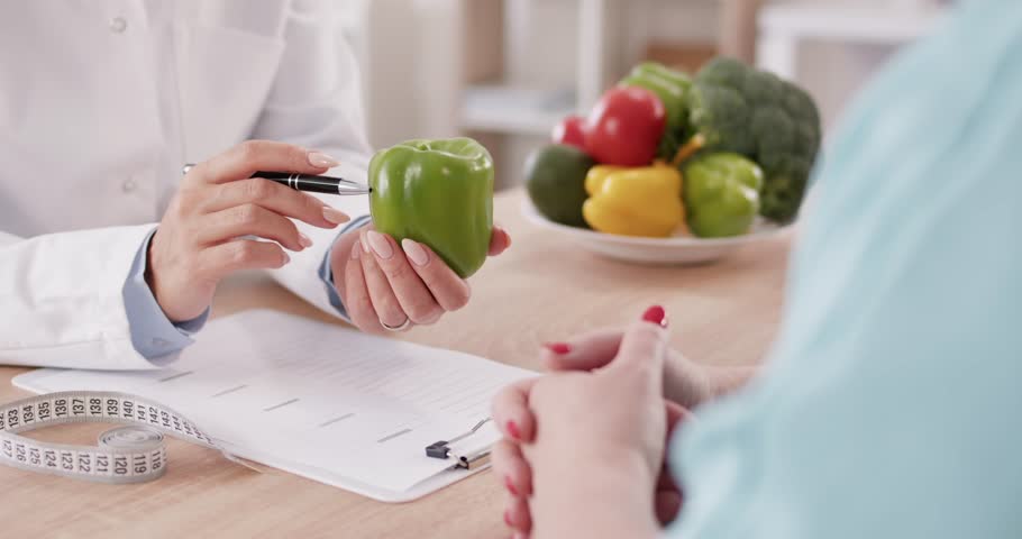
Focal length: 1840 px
[INFO] depth of the black pen at (311, 182) (cm): 135
[INFO] the black pen at (311, 182) grasp width (cm): 1
[INFO] the white plate size along longest axis (cm): 24
[INFO] the white plate depth from viewpoint (cm): 166
[INFO] the black pen at (311, 182) max extent (cm): 14
[INFO] the bowl of vegetables size along longest axis (cm): 28
